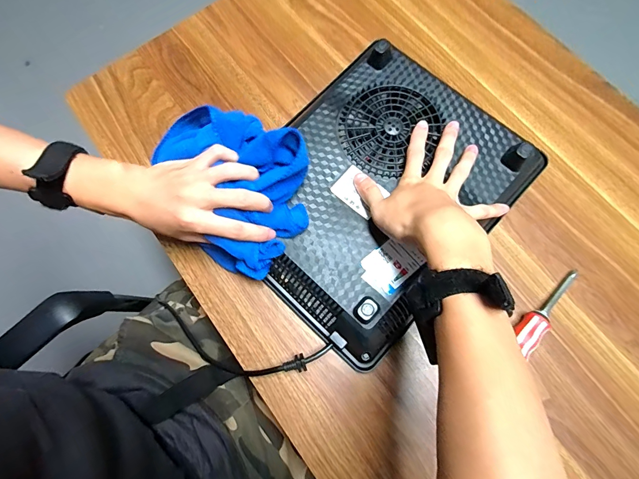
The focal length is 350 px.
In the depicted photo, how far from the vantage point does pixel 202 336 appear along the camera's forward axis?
1.887 feet

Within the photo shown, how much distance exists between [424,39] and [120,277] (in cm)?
65.5

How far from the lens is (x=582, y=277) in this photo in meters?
0.421

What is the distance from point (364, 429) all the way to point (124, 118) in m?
0.496

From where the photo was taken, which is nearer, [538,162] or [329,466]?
[329,466]

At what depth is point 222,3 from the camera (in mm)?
519

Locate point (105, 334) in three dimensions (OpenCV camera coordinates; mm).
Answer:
(-363, 161, 583)

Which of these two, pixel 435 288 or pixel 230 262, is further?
pixel 230 262

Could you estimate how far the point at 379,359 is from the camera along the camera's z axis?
386 mm

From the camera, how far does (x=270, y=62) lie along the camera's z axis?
1.602 ft

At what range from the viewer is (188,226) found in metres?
0.329

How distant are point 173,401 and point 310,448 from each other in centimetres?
21.7

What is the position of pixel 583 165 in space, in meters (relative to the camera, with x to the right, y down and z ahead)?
(0.333, -0.093, 0.453)

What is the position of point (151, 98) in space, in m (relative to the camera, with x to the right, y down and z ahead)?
(-0.236, -0.198, 0.482)

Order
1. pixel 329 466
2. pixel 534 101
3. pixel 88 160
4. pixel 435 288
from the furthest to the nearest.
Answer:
pixel 534 101 > pixel 329 466 > pixel 88 160 > pixel 435 288

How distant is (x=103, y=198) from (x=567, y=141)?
0.552 metres

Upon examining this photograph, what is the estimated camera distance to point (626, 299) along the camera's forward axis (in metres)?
0.416

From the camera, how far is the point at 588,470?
0.369m

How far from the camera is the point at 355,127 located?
414 millimetres

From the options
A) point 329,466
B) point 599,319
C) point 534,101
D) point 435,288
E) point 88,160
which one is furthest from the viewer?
point 534,101

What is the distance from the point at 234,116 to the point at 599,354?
47.7 centimetres

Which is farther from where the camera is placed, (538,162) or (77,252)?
(77,252)

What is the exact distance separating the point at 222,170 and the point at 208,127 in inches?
2.78
